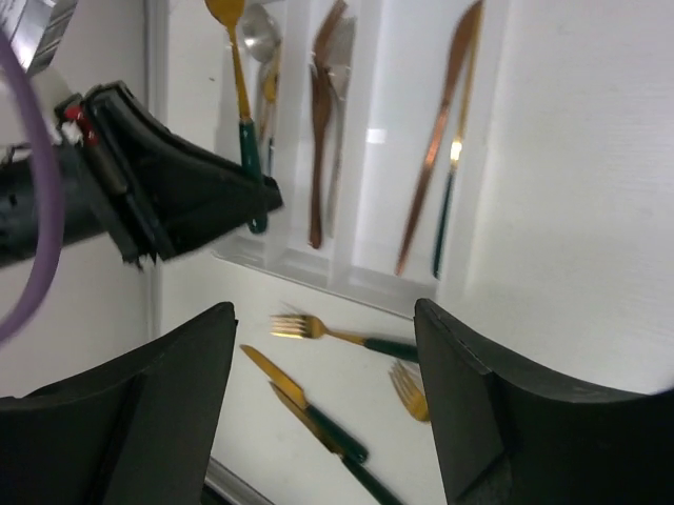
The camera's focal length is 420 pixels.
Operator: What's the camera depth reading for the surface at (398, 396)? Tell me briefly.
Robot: Roughly 37.0 centimetres from the viewpoint.
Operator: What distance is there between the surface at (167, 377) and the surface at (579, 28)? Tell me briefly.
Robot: About 30.9 centimetres apart.
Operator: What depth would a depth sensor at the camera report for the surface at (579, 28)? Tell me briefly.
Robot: 26.2 centimetres, roughly.
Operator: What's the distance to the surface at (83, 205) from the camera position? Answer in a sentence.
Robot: I'd estimate 23.5 centimetres.
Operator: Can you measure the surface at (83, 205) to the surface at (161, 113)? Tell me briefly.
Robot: 37.2 centimetres or so.
